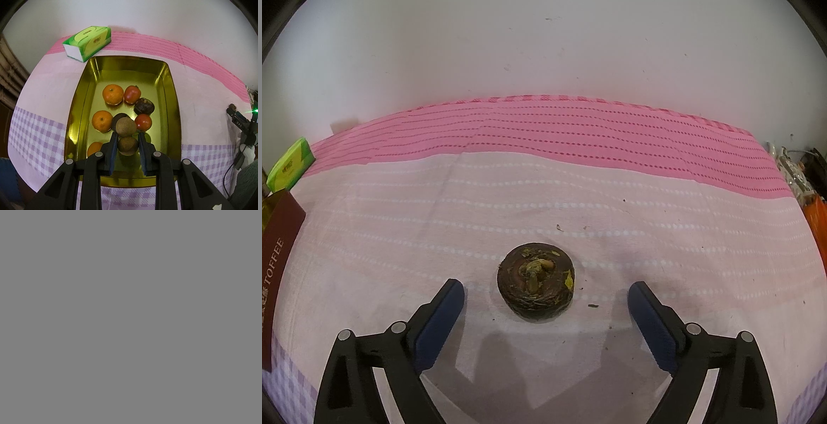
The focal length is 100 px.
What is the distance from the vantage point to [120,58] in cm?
19.4

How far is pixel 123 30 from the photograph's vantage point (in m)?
0.314

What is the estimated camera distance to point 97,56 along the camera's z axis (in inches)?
7.26

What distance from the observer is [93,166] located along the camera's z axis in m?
0.062

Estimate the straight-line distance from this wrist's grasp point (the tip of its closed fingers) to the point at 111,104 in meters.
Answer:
0.075

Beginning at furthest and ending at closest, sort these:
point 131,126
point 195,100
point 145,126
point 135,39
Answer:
1. point 135,39
2. point 195,100
3. point 145,126
4. point 131,126

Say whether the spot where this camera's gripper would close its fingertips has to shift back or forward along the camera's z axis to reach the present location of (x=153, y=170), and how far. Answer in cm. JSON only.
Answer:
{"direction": "back", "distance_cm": 6.7}

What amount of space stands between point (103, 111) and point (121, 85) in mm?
78

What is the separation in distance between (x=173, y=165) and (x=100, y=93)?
188 millimetres

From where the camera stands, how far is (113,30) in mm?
312

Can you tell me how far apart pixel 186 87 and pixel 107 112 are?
0.687 ft

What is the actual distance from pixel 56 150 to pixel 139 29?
0.473m

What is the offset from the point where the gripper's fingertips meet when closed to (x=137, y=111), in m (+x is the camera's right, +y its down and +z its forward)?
(0.017, -0.031, 0.050)

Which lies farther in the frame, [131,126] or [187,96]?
[187,96]

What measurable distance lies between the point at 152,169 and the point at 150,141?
0.369 feet

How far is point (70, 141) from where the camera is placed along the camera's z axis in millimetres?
130

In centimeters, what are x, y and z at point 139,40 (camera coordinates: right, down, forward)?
(4.2, -25.4, 29.9)

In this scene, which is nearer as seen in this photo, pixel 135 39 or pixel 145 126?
pixel 145 126

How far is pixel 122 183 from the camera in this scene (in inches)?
4.68

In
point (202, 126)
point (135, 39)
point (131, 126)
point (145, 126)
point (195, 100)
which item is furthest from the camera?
point (135, 39)

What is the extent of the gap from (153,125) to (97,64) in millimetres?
182

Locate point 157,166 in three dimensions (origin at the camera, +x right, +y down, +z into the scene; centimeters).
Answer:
(2.3, 4.5, 6.7)

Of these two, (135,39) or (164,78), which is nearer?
(164,78)

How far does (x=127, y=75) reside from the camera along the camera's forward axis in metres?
0.225

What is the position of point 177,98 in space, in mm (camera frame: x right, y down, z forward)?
(83, -18, 155)

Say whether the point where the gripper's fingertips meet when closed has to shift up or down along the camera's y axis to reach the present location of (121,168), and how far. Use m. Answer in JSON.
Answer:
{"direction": "down", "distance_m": 0.068}

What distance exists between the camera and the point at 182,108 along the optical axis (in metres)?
0.204
